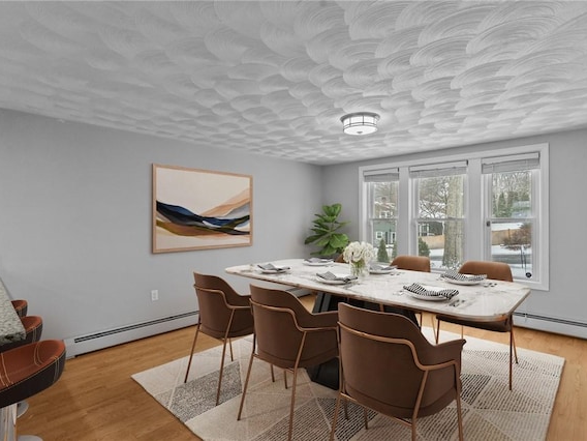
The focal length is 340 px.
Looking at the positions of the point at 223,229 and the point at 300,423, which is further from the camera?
the point at 223,229

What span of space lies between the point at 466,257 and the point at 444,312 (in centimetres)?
301

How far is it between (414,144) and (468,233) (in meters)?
1.35

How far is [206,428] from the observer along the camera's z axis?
212 cm

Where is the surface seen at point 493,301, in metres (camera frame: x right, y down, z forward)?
(1.13, 0.46, 1.88)

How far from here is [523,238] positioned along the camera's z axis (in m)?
3.99

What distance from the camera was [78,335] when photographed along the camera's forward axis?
3.30 metres

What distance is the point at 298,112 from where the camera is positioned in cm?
302

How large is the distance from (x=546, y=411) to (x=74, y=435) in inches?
120

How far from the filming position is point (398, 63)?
2.06m

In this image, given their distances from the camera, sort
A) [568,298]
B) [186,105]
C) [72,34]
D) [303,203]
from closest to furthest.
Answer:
[72,34] < [186,105] < [568,298] < [303,203]

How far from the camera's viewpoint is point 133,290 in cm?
369

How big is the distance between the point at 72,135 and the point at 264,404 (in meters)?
2.97

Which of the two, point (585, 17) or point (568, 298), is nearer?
point (585, 17)

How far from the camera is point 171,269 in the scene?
4.00 metres

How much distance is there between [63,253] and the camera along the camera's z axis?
3.22 metres

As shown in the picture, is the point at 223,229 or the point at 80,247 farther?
the point at 223,229

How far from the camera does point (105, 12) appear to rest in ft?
5.13

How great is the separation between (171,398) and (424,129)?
11.1 ft

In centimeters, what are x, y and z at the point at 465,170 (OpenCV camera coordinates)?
(225, -65, 434)

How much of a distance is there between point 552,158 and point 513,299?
2.65m

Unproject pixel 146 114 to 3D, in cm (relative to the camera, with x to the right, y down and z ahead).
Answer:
(-132, -96, 307)

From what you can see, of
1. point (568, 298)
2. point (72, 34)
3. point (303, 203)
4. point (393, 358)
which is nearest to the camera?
point (393, 358)
